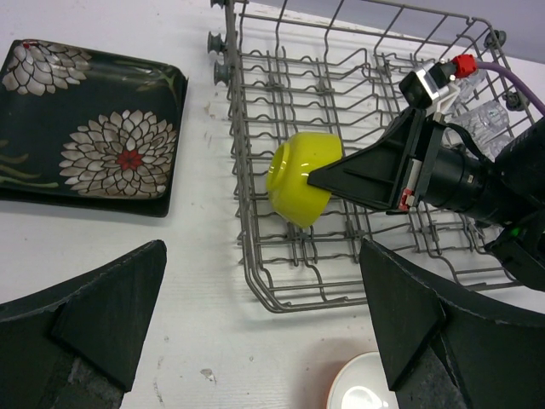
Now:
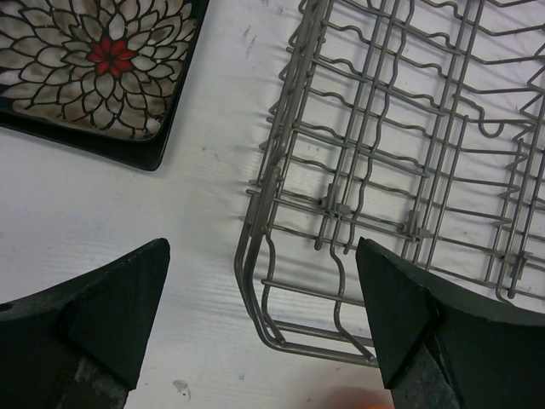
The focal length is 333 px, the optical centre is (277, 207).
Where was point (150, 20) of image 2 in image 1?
[149, 137]
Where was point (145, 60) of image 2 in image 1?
[149, 157]
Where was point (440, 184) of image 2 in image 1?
hidden
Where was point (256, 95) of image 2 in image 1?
[219, 166]
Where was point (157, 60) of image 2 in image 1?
[157, 156]
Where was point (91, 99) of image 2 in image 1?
[121, 183]
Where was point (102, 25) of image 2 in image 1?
[122, 144]
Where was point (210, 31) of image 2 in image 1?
[184, 137]
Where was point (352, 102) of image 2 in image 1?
hidden
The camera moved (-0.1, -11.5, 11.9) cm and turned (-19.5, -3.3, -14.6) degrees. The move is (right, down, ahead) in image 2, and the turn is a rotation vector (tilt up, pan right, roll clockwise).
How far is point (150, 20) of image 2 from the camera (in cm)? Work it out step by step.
Same point in image 1: (149, 137)
Lens distortion: small
Corrected for the turn = (149, 137) rotated by (19.5, 3.3, 14.6) degrees = (192, -26)
Disparity in y = -26 - 20 = -46 px
Pixels from centre = -26 - 207 = -233 px
Depth = (focal length * move down - pixels from centre * move ahead) / disparity = (333 * (-11.5) - (-233) * 11.9) / (-46) = (-3829.5 - (-2772.7)) / (-46) = -1056.8 / (-46) = 23.0 cm
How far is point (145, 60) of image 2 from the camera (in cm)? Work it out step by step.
Same point in image 1: (149, 157)
Lens distortion: small
Corrected for the turn = (149, 157) rotated by (19.5, 3.3, 14.6) degrees = (189, -1)
Disparity in y = -1 - 60 = -61 px
Pixels from centre = -1 - 207 = -208 px
Depth = (focal length * move down - pixels from centre * move ahead) / disparity = (333 * (-11.5) - (-208) * 11.9) / (-61) = (-3829.5 - (-2475.2)) / (-61) = -1354.3 / (-61) = 22.2 cm
